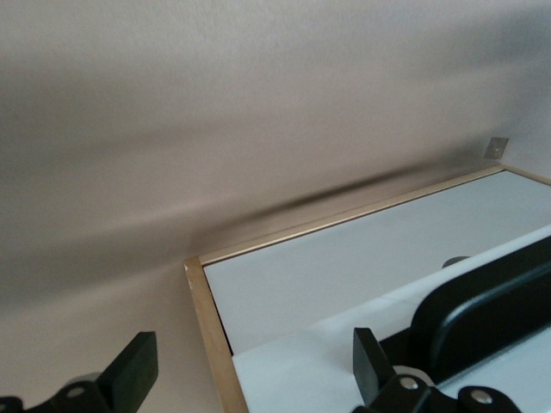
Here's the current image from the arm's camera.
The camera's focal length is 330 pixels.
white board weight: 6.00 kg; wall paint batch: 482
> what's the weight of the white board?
6.00 kg
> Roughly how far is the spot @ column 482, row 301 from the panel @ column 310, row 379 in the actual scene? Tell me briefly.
Around 3.5 inches.
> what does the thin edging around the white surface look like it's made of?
it looks like light-coloured wood.
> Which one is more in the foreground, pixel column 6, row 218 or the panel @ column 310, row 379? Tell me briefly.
The panel @ column 310, row 379.
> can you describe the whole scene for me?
a white surface with a light wood-look edge sits against a plain beige wall, seen at a tilted angle. black gripper parts poke in along the bottom, and a bigger black rounded piece is at the right. there's a small plate on the wall near the upper right.
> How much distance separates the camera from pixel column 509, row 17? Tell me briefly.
Maybe 10.9 inches.
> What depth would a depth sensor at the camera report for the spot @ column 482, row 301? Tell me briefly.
Somewhere near 5.9 inches.
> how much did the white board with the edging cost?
can't tell from the photo
